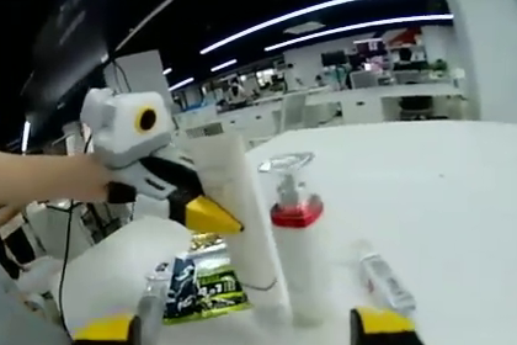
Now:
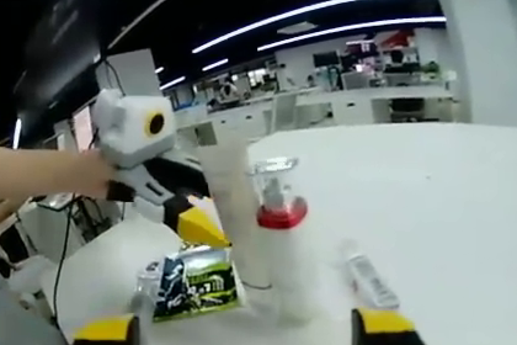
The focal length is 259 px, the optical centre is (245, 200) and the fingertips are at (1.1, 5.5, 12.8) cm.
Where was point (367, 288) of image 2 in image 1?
[383, 289]
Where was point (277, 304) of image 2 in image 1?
[290, 305]
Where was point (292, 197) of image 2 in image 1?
[307, 195]
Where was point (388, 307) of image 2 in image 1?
[403, 308]
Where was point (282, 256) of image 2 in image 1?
[296, 256]
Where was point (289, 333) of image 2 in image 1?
[301, 334]
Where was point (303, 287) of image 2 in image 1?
[316, 287]
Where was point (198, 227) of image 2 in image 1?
[209, 217]
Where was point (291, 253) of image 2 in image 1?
[305, 252]
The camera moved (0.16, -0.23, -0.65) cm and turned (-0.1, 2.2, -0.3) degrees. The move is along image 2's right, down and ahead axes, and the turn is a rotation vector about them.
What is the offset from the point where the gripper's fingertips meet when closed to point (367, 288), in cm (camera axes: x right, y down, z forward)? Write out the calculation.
Match in image 1: (383, 289)
Lens distortion: too large to triangulate
Depth by eye ≈ 22.5 cm
Right of the camera ≈ 12.1 cm
Down from the camera ≈ 8.8 cm
Offset = (right, down, depth) - fingertips = (12.1, 8.8, 22.5) - (1.1, 5.5, 12.8) = (11.0, 3.3, 9.7) cm
Is that point where the fingertips would close? no
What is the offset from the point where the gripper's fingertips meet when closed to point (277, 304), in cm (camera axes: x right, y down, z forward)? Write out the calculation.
Match in image 1: (290, 305)
Lens distortion: small
With the camera's turn undone = (290, 305) rotated by (0.1, -2.2, 0.3) degrees = (279, 304)
Disparity in x = 279 - 277 = 2 px, too small to triangulate
Depth by eye ≈ 26.5 cm
Right of the camera ≈ 3.5 cm
Down from the camera ≈ 11.4 cm
Offset = (right, down, depth) - fingertips = (3.5, 11.4, 26.5) - (1.1, 5.5, 12.8) = (2.4, 5.9, 13.7) cm
Is that point where the fingertips would close? no
